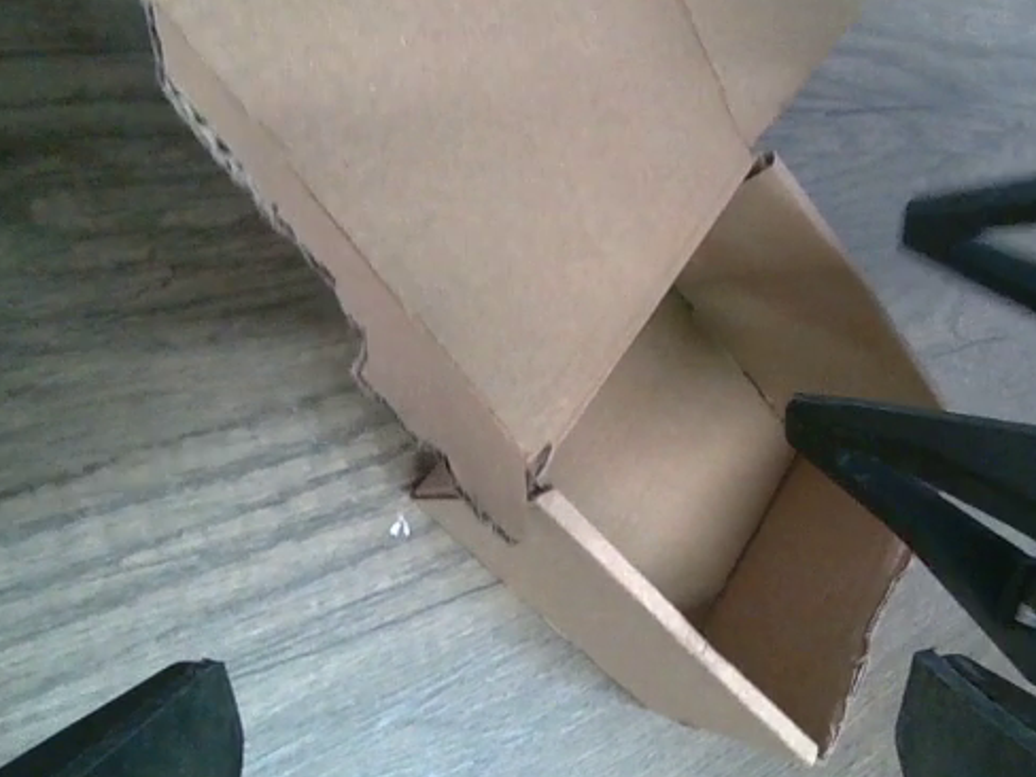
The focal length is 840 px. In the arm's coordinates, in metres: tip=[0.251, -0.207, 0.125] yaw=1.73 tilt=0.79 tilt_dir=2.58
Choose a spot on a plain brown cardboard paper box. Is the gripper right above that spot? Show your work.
Plain brown cardboard paper box: at (497, 98)
Spot straight below the gripper: (290, 612)
Error right in the picture ≈ 0.013 m
Error up in the picture ≈ 0.096 m
Picture right, in the arm's axes = (cos(yaw), sin(yaw)) = (cos(1.73), sin(1.73)) = (-0.159, 0.987)
Picture up, in the arm's axes = (-sin(yaw), cos(yaw)) = (-0.987, -0.159)
Move = error right × picture right + error up × picture up = 0.013 × (-0.159, 0.987) + 0.096 × (-0.987, -0.159) = (-0.097, -0.002) m
New position = tip + move = (0.251, -0.207) + (-0.097, -0.002) = (0.154, -0.209) m
Distance to move = √((-0.097)² + (-0.002)²) = 0.097 m
Lined up (within 0.02 m)? 0.097 ≥ 0.02, so no
